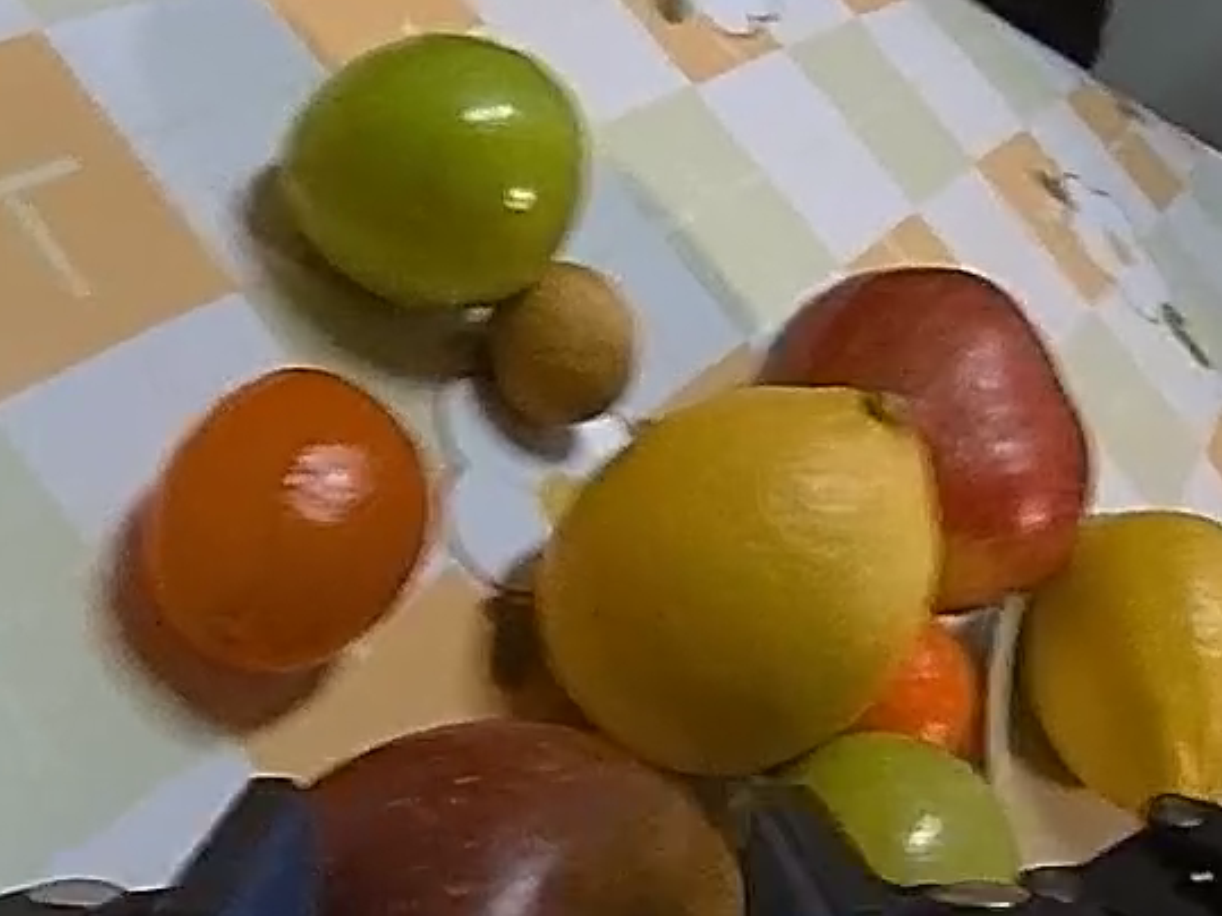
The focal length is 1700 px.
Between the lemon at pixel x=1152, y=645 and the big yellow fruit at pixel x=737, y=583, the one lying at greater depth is the lemon.
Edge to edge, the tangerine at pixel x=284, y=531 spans 4 centimetres.
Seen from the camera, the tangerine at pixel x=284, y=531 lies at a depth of 21 centimetres.
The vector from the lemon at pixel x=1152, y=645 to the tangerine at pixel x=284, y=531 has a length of 18 centimetres.
